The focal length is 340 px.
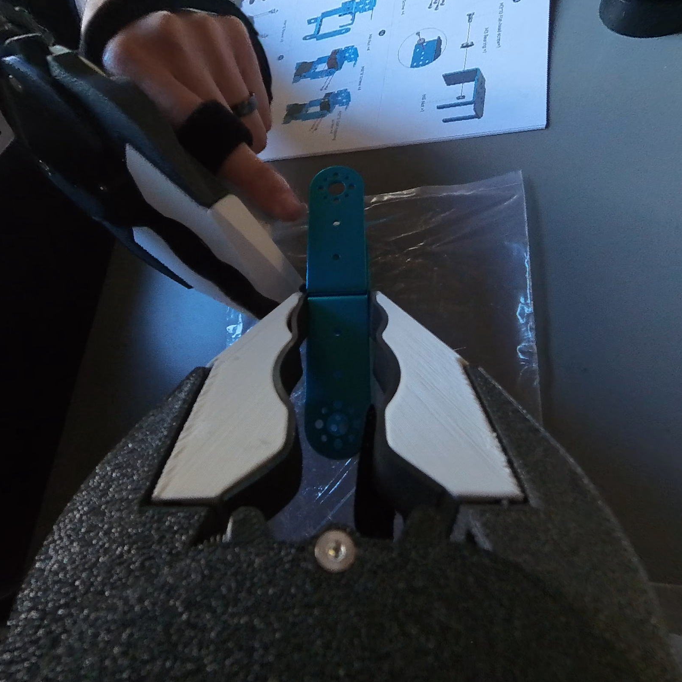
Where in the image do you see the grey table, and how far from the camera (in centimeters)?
(616, 231), 16.7 centimeters

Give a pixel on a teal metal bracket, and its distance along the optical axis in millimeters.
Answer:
(337,240), 147 millimeters

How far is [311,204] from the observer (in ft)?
0.503

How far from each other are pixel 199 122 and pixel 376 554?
0.176 metres

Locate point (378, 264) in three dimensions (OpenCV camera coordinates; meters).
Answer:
(0.022, -0.046, 0.203)

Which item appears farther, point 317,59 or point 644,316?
point 317,59

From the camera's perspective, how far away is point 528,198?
0.185 m

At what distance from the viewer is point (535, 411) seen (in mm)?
159

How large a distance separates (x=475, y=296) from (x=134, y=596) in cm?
17.5

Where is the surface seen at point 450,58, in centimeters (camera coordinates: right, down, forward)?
(7.2, -18.9, 22.3)

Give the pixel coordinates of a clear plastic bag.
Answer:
(439, 267)

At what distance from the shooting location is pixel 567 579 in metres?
0.053

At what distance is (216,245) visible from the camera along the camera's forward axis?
15.2 cm

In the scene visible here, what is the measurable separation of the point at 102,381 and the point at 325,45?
306mm

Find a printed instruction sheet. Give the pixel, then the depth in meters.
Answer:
[373, 32], 0.249 meters

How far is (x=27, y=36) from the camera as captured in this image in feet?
0.408

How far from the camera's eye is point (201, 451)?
0.235ft

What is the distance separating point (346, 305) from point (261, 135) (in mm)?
120

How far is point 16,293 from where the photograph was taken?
23.0 centimetres

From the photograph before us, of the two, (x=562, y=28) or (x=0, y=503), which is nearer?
(x=562, y=28)

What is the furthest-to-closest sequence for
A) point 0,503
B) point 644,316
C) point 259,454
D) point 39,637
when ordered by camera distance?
point 0,503 → point 644,316 → point 259,454 → point 39,637
